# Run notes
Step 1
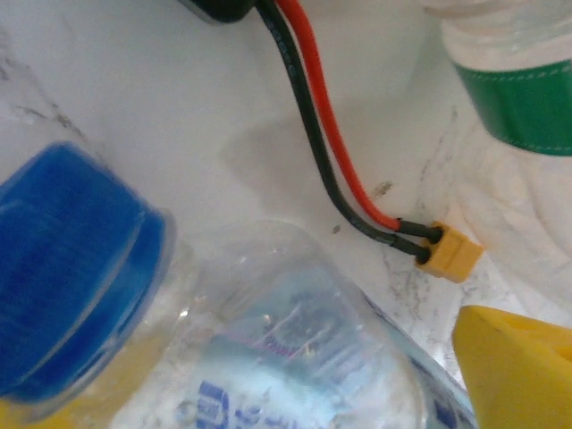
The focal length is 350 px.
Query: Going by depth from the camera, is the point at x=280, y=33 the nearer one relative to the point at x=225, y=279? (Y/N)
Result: Y.
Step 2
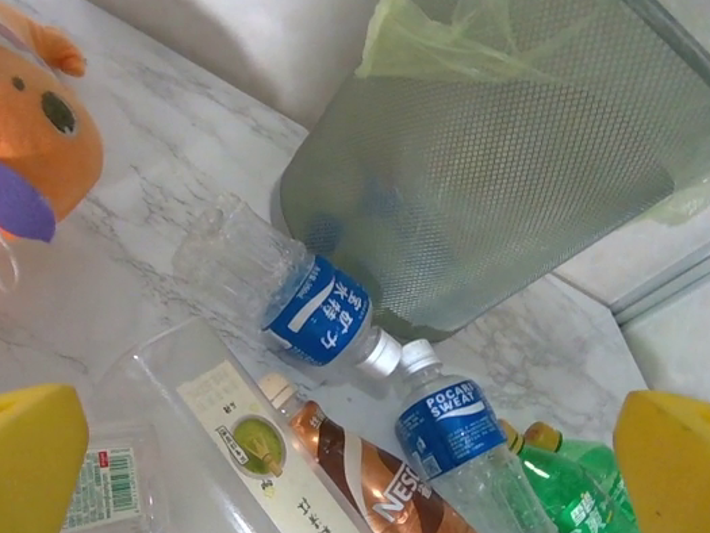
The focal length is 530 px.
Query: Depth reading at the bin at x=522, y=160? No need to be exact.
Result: Approximately 302 mm.
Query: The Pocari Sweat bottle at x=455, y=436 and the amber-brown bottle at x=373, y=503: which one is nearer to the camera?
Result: The amber-brown bottle.
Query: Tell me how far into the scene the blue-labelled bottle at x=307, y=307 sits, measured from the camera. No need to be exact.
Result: Approximately 325 mm.
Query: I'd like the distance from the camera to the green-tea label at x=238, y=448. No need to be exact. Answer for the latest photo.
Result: Approximately 235 mm.
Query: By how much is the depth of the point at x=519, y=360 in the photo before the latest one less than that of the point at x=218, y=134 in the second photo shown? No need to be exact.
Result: 395 mm.
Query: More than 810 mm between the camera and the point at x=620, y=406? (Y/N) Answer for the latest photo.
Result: N.
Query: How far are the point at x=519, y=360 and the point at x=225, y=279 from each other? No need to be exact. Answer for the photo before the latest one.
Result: Approximately 67 mm.
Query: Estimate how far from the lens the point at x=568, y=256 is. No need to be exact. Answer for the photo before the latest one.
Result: Approximately 141 mm.
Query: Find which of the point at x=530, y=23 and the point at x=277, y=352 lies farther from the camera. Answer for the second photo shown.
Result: The point at x=277, y=352.
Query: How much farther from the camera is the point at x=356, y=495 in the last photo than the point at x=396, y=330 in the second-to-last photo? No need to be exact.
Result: 149 mm.
